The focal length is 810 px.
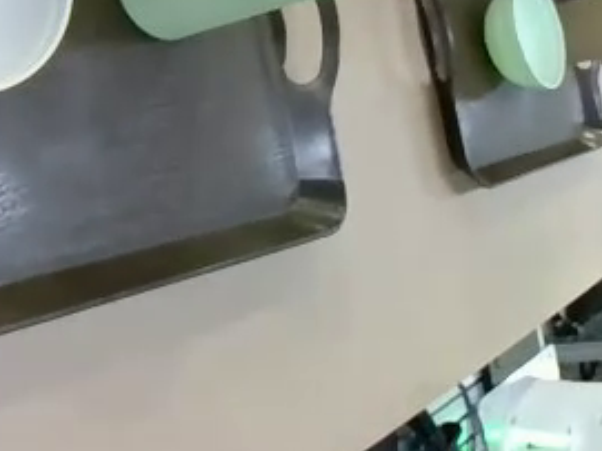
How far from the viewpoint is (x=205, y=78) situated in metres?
0.533

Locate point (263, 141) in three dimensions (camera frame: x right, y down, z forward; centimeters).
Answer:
(-2.7, -6.1, 57.9)

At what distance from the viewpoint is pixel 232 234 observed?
53.4 centimetres

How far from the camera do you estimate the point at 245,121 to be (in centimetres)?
56.7

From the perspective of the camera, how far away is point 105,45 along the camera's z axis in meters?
0.454

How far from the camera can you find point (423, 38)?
780mm

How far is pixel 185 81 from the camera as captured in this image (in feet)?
1.692

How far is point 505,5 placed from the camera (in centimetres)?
78.5

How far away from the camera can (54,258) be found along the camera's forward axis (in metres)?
0.414

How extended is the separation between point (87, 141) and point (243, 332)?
183 mm

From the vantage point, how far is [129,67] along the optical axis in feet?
1.546

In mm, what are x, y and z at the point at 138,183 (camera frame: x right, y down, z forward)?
(-97, -25, 475)

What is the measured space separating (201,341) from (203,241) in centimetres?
6.5

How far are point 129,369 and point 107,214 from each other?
92mm

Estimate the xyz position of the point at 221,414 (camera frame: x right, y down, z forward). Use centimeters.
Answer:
(-5.4, 12.6, 52.7)

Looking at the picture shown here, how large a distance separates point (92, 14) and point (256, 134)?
16.5cm

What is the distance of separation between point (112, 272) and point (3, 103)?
11.3 cm
